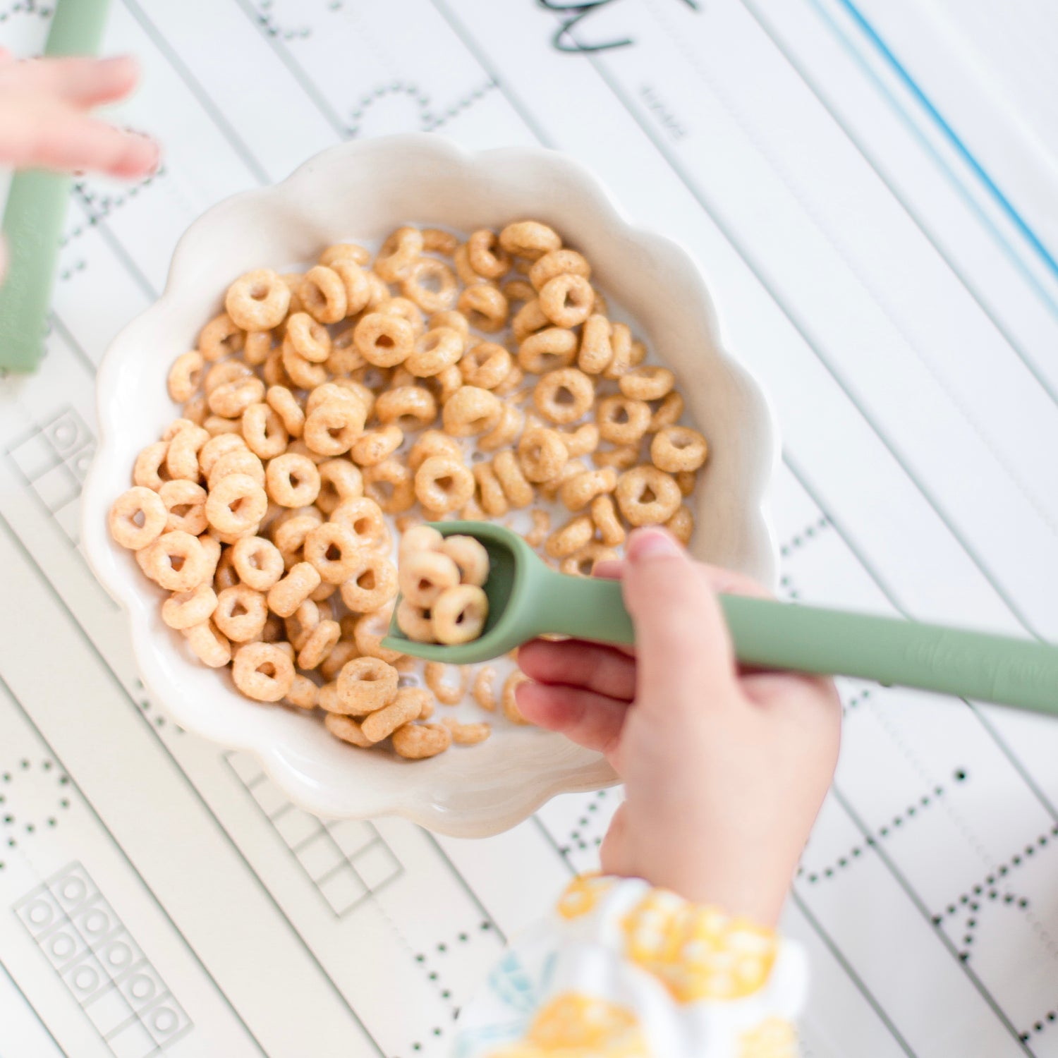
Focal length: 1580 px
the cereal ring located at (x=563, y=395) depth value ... 0.33 metres.
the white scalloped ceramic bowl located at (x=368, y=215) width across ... 0.14 metres.
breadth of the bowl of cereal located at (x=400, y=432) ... 0.13 metres.
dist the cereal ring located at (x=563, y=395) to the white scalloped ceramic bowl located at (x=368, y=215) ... 0.05 metres.
